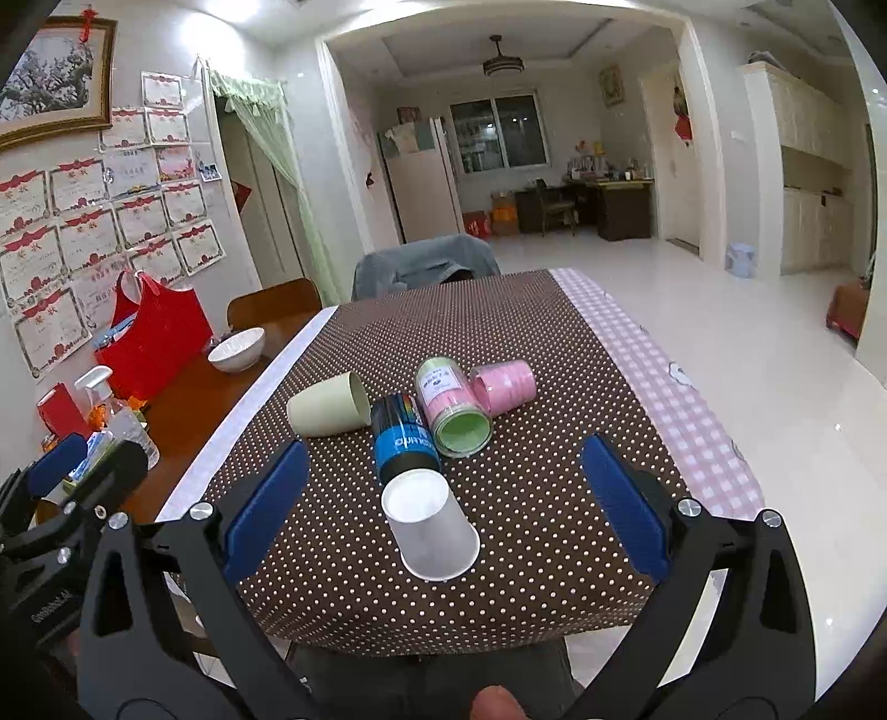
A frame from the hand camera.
<question>Does the green-lidded jar located at (x=452, y=410) or the white paper cup located at (x=430, y=526) sit farther from the camera?
[A] the green-lidded jar
[B] the white paper cup</question>
<answer>A</answer>
<question>Judging by the image, how wide do you think the green-lidded jar located at (x=452, y=410) is? (in inches) Roughly is fine.</question>
<answer>2 inches.</answer>
<question>Which of the pink cup located at (x=505, y=385) and the blue can located at (x=402, y=441) is at the greater distance from the camera?
[A] the pink cup
[B] the blue can</question>
<answer>A</answer>
<question>Judging from the image, how far is the white paper cup located at (x=430, y=526) from the pink cup located at (x=505, y=385)?
[A] 2 inches
[B] 5 inches
[C] 8 inches</question>
<answer>C</answer>
